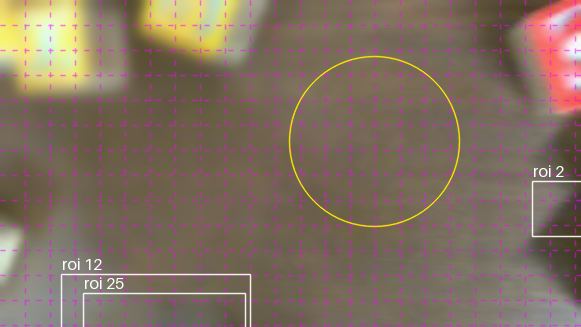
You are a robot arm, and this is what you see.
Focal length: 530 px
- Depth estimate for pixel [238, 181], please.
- 21.4 cm.
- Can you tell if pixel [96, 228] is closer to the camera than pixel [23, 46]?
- No.
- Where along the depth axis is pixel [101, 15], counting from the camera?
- 20.3 cm.
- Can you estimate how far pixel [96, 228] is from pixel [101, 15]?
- 9.2 cm.
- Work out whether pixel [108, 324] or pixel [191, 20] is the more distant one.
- Pixel [108, 324].
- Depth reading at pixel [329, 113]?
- 20.4 cm.
